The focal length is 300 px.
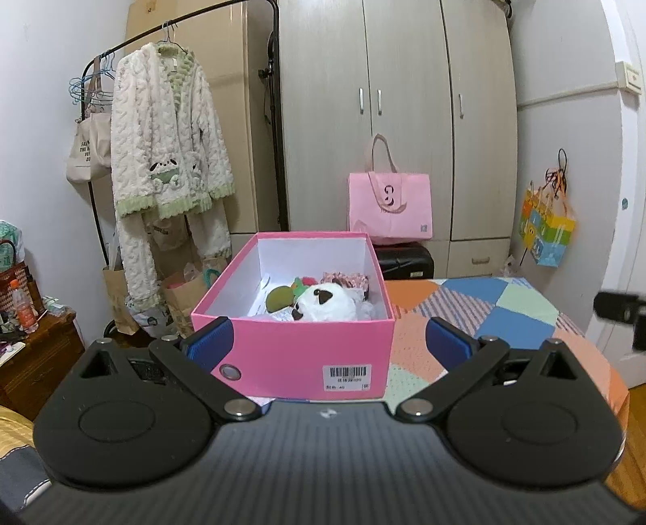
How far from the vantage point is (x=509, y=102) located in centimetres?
104.6

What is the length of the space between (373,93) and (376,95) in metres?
0.01

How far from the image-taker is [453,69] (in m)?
1.01

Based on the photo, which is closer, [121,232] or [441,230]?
[121,232]

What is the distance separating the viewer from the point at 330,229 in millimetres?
1241

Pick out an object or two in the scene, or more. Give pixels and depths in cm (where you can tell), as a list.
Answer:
- pink box [290, 355]: 28.2 cm
- white panda plush [326, 304]: 35.4 cm
- green plush [278, 299]: 46.2 cm
- wooden cabinet [36, 364]
- patchwork cloth [505, 306]: 46.2 cm
- fluffy robe [165, 149]: 85.6 cm

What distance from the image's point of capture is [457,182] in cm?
117.5

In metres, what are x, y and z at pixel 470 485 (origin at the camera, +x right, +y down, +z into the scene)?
(0.024, 0.039, 0.034)

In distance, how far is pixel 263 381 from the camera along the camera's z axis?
29.8cm

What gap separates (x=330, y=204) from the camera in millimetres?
1205

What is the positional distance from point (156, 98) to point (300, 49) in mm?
583

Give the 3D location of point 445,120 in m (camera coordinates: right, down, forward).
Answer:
(0.488, -0.528, 1.089)

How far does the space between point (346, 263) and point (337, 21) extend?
3.363ft

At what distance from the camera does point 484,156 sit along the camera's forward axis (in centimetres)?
113.4

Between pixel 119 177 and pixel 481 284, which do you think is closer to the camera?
pixel 481 284

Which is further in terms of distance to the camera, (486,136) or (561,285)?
(486,136)

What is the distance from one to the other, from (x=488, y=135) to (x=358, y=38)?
0.68 m

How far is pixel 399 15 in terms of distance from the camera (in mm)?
937
